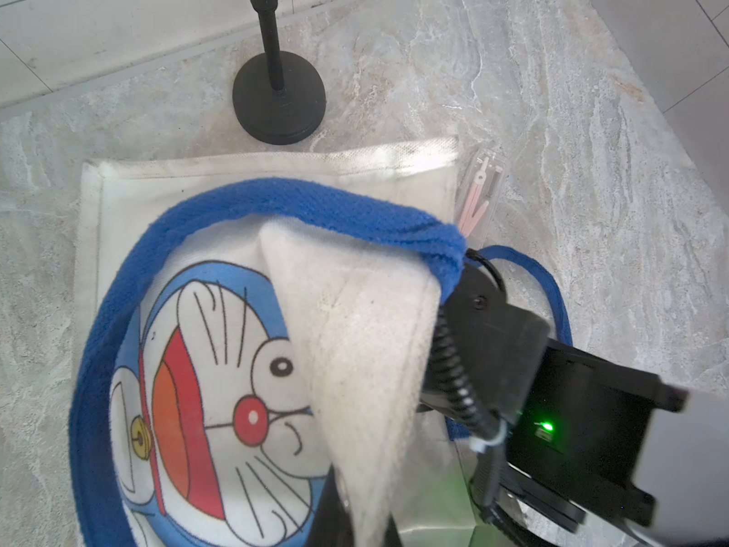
What depth does the camera see the spot at <616, 182> at? Use cm. Approx. 41.7 centimetres.
please estimate depth for the spot at <529, 264>
Use cm. Approx. 37.5 centimetres.
Which is at a greater distance from the camera, the spot at <567, 208> or the spot at <592, 36>? The spot at <592, 36>.
Can you see whether the spot at <683, 301> or the spot at <319, 520> is farther from the camera? The spot at <683, 301>.
Can you tell how far the spot at <67, 323> is from the camera? Use cm. Approx. 29.7 centimetres.
Report the point-to-point distance between the spot at <616, 182> and the spot at <67, 323>. Use cm. Approx. 66.1 centimetres.
